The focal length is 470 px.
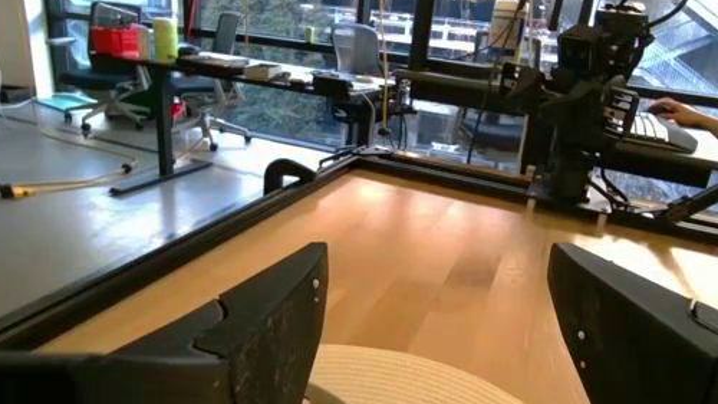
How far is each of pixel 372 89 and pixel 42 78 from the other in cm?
370.4

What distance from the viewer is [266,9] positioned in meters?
3.755

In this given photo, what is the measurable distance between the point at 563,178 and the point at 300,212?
0.402 m

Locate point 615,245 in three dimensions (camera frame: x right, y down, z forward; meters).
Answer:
(0.355, 0.060, 0.616)

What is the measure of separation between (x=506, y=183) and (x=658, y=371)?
0.762 m

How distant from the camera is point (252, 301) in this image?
0.075 metres

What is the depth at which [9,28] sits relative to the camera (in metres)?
4.190

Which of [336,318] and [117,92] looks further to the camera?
[117,92]

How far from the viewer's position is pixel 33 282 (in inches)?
74.34

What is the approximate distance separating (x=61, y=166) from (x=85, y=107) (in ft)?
4.360

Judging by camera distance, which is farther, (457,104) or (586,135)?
(457,104)

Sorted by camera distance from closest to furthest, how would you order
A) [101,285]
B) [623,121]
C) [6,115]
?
[101,285], [623,121], [6,115]

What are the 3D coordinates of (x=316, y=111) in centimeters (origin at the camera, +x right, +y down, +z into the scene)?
(-34.0, -74.6, 384.8)

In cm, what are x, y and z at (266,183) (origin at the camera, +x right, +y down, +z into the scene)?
(-14.0, -2.9, 73.0)

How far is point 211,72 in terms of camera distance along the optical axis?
92.56 inches

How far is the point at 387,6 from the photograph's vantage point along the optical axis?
3.384m

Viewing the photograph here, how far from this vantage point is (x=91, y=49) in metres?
2.699

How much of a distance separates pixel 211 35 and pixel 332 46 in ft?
3.676

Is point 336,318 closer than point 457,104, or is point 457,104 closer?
point 336,318

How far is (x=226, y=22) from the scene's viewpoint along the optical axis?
3.777 meters

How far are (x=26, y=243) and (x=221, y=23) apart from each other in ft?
7.559

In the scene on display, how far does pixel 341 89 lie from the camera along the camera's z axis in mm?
2078

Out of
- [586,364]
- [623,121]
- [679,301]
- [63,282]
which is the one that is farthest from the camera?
[63,282]
